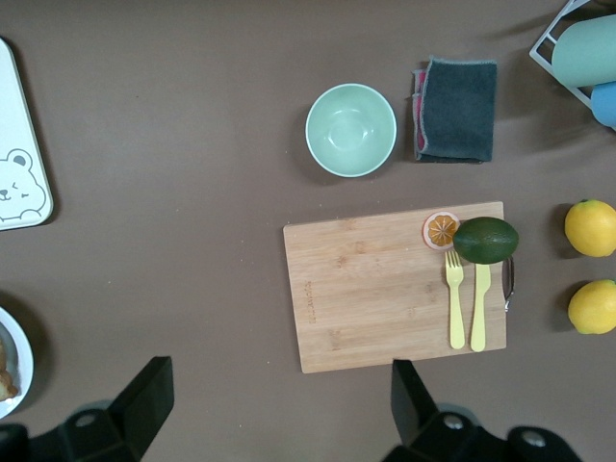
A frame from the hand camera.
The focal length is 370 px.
Comparing the spot at pixel (372, 34) and the spot at pixel (142, 379), the smaller distance from the camera belongs to the spot at pixel (142, 379).
The z-distance from the camera to the spot at pixel (95, 15) is 20.0 in.
The camera is separated from the spot at pixel (138, 157) by 21.3 in.
distance from the spot at pixel (42, 167) to the spot at pixel (292, 241) is roughly 14.9 in
